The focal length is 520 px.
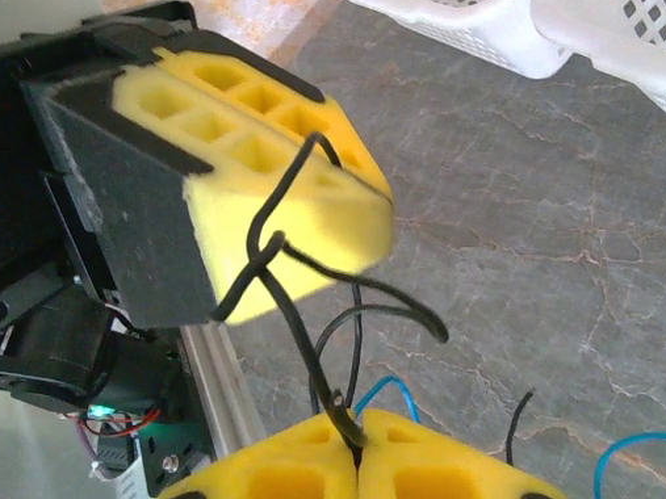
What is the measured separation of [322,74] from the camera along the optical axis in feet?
1.802

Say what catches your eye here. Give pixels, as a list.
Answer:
- blue cable (653, 437)

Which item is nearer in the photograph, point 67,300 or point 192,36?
point 192,36

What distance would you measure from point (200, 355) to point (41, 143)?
372 millimetres

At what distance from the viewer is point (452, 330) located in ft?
1.033

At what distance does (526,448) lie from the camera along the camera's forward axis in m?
0.258

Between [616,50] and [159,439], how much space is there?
431 millimetres

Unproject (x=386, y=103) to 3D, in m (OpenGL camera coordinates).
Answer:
(0.048, 0.131, -0.456)

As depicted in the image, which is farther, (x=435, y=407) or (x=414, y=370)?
(x=414, y=370)

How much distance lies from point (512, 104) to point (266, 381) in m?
0.278

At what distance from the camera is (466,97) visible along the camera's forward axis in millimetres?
393

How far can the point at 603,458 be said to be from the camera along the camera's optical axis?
0.232 metres

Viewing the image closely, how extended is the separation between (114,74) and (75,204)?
0.107 feet

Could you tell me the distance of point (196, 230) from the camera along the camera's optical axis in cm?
9.7

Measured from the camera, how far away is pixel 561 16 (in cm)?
22.7

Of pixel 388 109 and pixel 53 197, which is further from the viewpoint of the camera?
pixel 388 109

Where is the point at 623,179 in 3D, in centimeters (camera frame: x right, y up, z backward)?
(16.7, 4.0, -28.4)

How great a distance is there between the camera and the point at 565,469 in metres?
0.242
